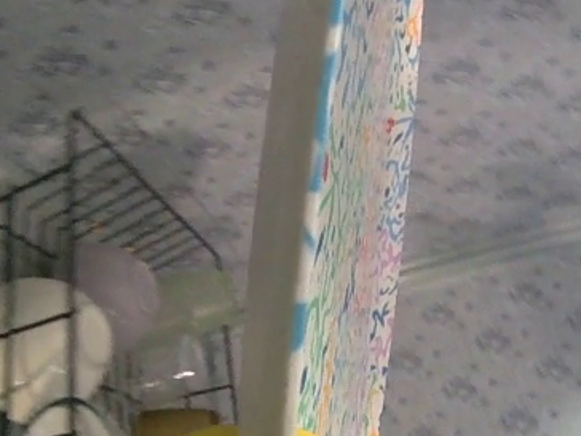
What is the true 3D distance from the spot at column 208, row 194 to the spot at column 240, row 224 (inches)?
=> 3.7 inches
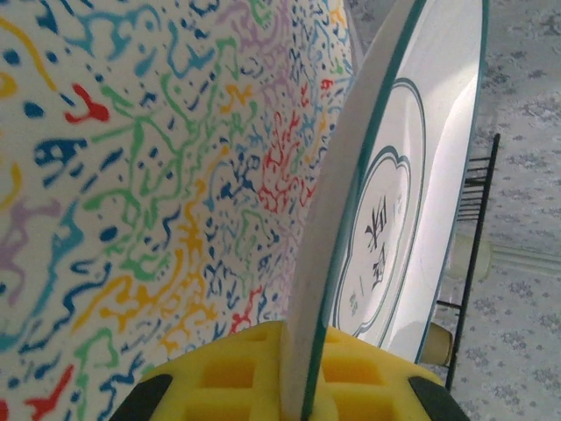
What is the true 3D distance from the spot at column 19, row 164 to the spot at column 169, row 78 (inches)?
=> 2.2 inches
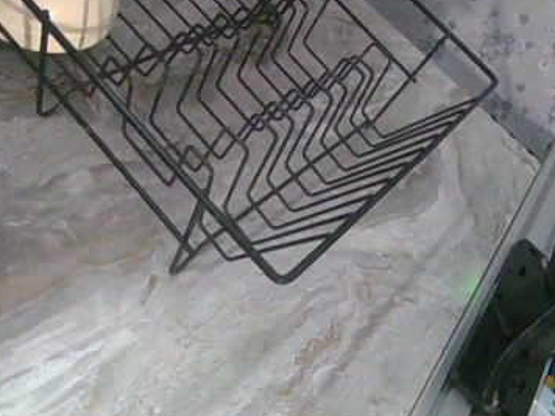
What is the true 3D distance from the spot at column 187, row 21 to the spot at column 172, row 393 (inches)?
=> 13.5 inches
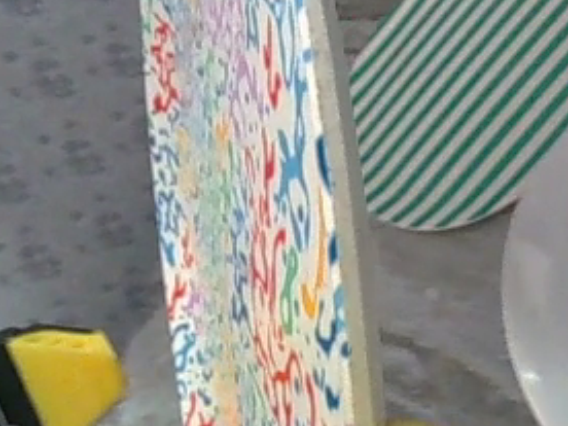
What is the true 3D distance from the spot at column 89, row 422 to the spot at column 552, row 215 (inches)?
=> 9.1 inches
